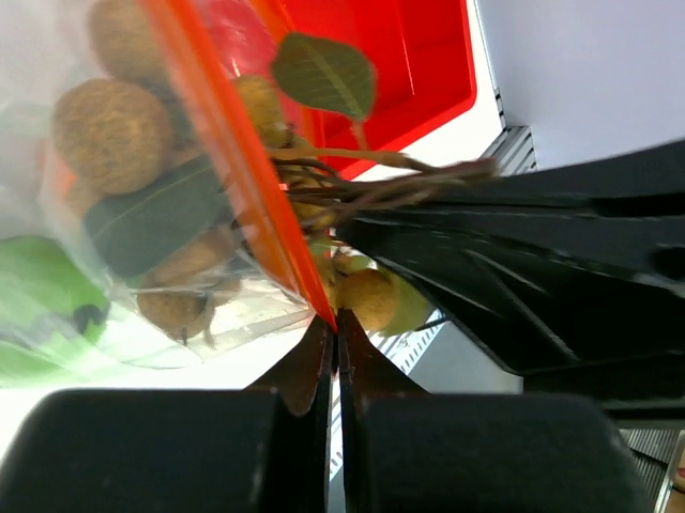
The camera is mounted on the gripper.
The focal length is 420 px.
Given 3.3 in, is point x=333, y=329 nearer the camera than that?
No
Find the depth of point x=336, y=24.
It's 16.0 in away.
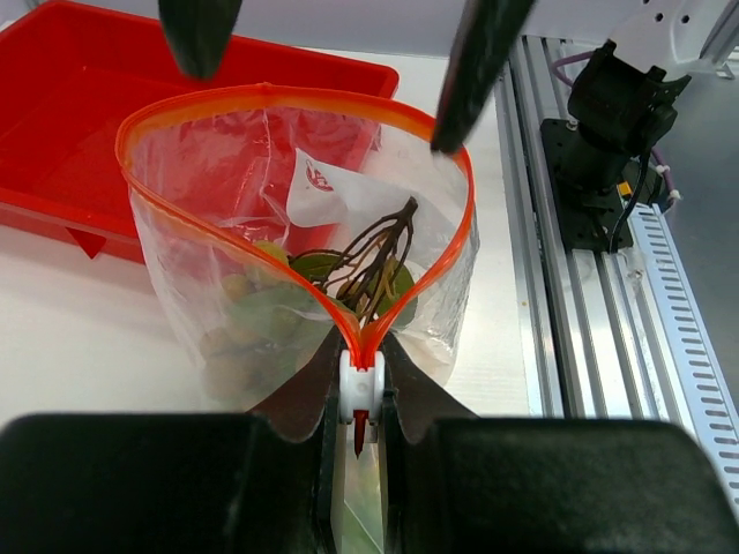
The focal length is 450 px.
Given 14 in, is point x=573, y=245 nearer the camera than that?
No
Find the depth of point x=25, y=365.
It's 14.3 in away.
